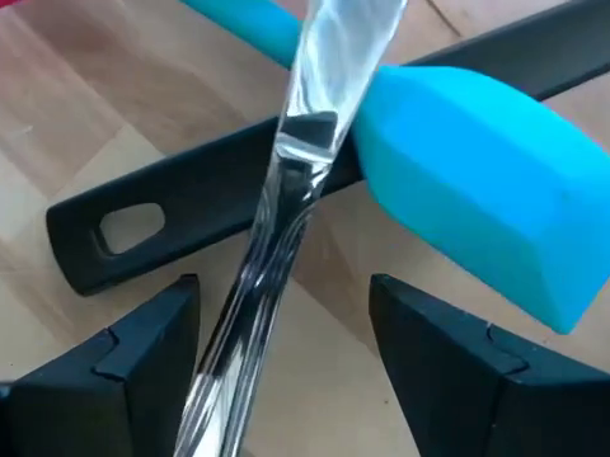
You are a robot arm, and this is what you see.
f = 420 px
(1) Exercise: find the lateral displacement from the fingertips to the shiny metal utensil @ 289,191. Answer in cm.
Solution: left 0.3 centimetres
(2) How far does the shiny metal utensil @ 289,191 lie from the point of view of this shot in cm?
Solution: roughly 8.9 centimetres
